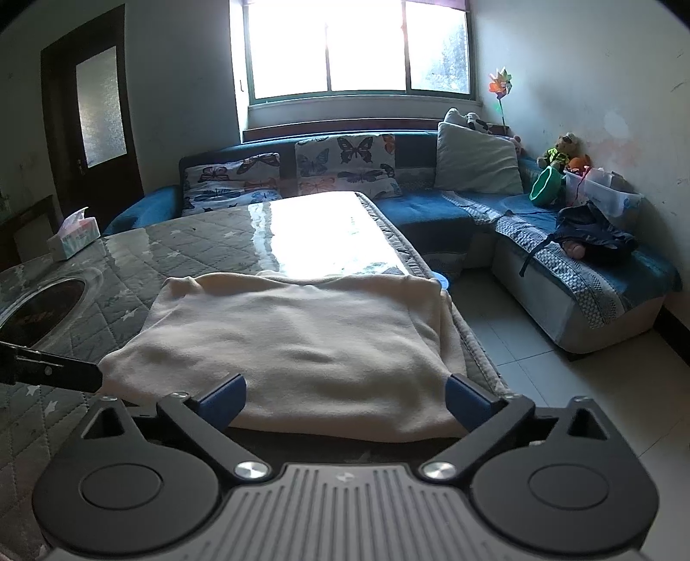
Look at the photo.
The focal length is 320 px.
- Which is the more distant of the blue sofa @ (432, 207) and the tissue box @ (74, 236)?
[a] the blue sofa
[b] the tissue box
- a
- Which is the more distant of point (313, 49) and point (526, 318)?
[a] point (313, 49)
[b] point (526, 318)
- a
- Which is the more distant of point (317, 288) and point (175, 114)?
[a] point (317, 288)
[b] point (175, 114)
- b
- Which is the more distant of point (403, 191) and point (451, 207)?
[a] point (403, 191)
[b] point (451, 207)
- a
